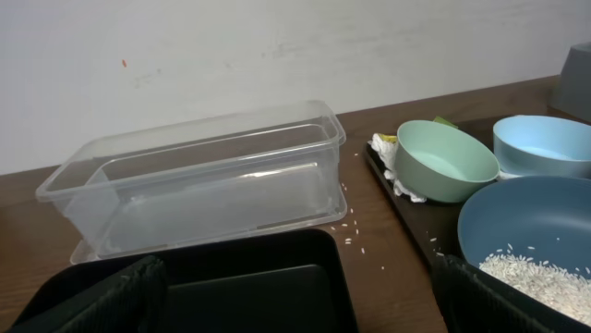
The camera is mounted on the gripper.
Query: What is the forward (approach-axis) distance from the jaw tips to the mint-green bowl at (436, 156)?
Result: ~294 mm.
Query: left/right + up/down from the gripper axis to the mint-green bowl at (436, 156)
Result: Right: 184 mm, down: 91 mm.
